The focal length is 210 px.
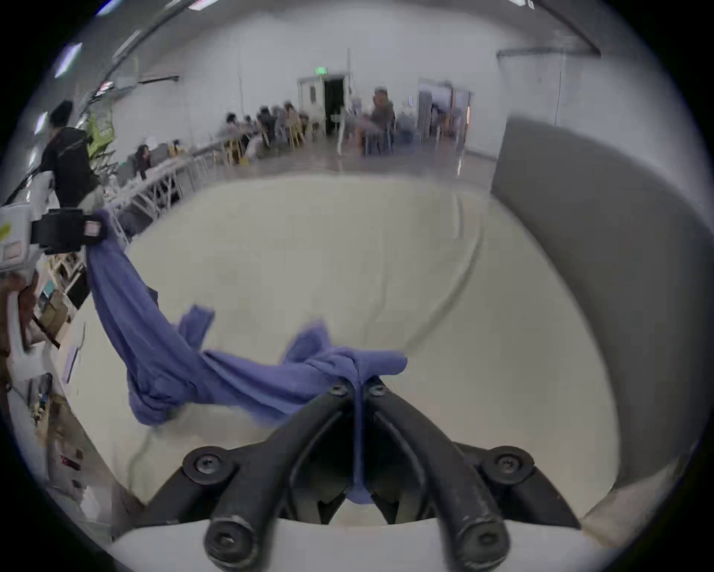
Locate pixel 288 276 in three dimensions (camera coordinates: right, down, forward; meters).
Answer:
(-0.172, -0.024, 0.511)

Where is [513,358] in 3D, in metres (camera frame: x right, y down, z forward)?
(0.329, 0.153, 0.350)

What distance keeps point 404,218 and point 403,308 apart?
413mm

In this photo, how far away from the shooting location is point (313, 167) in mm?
3034

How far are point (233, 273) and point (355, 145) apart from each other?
4084 mm

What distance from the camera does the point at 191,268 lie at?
536 millimetres

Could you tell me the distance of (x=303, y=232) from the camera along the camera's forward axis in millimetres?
649

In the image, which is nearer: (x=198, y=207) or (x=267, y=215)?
(x=267, y=215)

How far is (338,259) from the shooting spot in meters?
0.555

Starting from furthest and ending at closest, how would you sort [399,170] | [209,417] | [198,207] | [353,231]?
1. [399,170]
2. [198,207]
3. [353,231]
4. [209,417]

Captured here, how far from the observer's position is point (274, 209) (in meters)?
0.783

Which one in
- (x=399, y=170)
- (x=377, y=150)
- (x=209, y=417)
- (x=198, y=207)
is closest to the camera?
(x=209, y=417)

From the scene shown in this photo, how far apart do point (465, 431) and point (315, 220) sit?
2.354ft

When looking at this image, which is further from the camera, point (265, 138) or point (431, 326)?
point (265, 138)

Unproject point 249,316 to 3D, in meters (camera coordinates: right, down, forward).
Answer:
(-0.237, 0.067, 0.424)

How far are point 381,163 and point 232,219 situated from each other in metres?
3.316

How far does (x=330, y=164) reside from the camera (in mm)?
3153

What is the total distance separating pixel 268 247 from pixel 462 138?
24.065ft

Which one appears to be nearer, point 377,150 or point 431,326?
point 431,326

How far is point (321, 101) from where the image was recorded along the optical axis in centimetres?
463.0

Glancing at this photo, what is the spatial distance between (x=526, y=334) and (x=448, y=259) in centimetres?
29.6

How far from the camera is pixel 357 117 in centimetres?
307.2

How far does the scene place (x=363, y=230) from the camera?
65.6 cm
